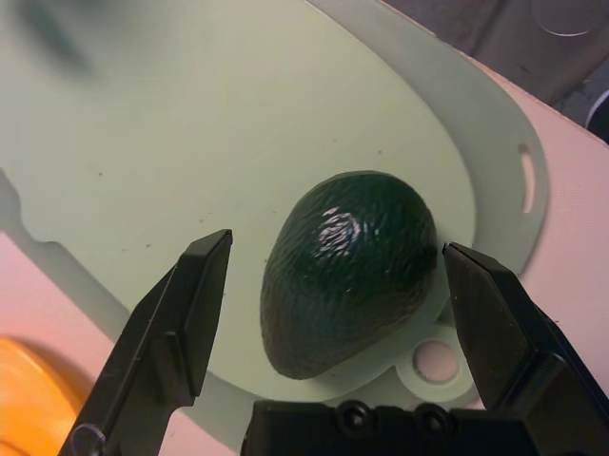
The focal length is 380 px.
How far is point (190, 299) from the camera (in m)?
0.087
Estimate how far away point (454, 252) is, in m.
0.116
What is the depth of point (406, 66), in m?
0.169
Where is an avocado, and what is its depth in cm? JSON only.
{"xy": [347, 271], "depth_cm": 11.7}
